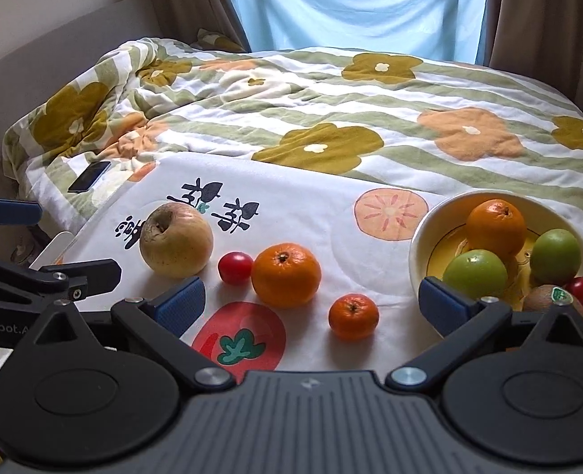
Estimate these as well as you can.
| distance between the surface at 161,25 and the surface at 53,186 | 1222 millimeters |
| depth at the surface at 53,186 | 768 millimeters |
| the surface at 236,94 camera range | 1016 millimeters |
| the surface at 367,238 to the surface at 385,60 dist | 1015 millimeters |
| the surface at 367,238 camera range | 329 millimeters |
